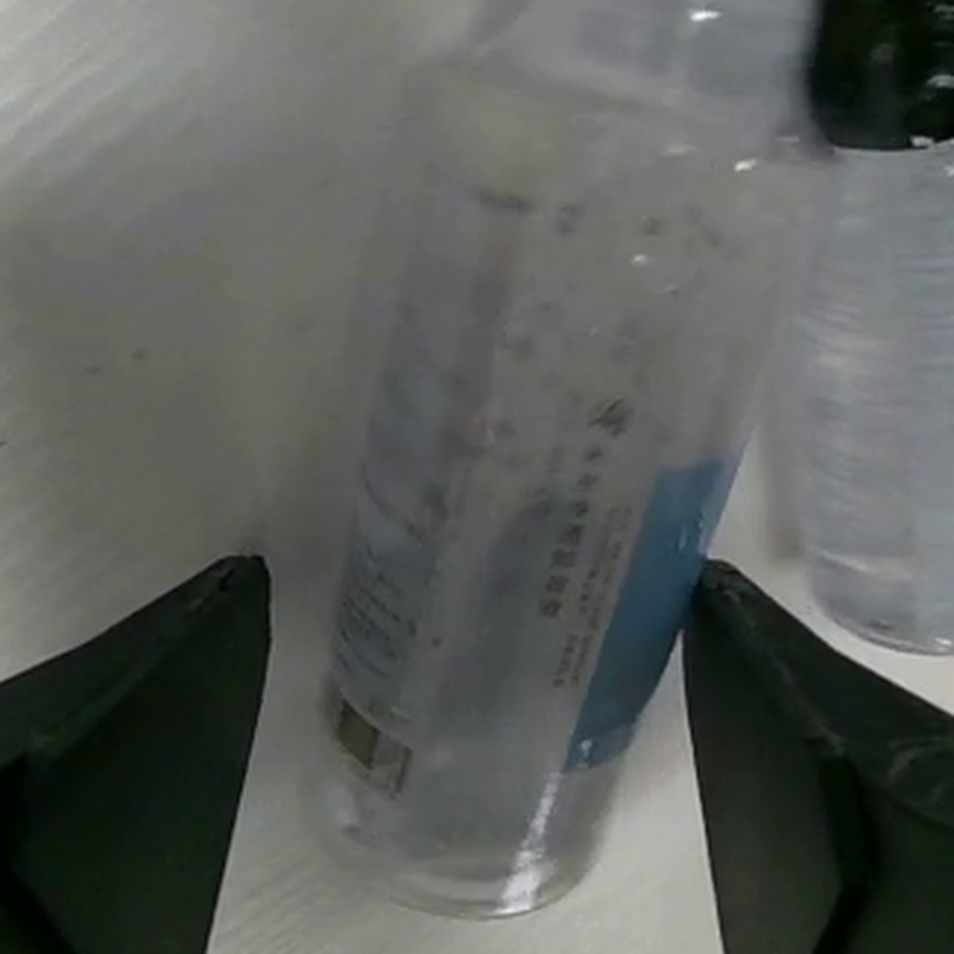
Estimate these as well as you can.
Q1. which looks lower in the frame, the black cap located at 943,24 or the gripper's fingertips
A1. the gripper's fingertips

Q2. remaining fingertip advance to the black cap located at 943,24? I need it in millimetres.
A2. 20

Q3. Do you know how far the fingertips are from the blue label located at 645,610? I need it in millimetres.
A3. 27

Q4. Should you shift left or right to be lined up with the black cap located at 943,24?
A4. right

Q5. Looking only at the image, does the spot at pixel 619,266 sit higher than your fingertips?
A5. yes

